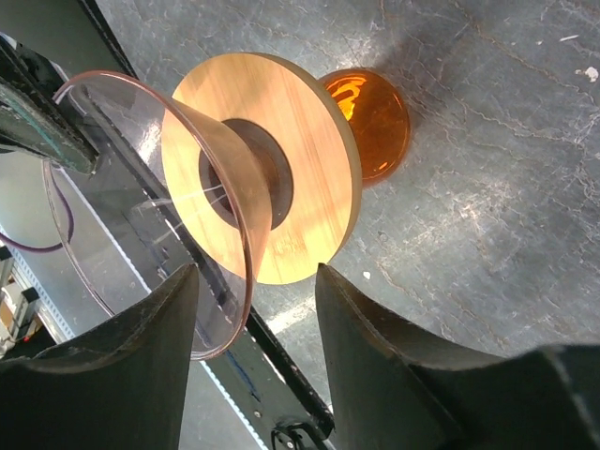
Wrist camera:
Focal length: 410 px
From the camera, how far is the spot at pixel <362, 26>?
around 11 inches

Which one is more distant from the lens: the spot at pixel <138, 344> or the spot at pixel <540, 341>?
the spot at pixel <540, 341>

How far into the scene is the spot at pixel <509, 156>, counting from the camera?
around 11 inches

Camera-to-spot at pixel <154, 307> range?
around 4 inches

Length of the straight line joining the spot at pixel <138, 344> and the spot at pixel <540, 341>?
around 12 inches

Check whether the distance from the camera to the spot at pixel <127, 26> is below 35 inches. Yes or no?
yes

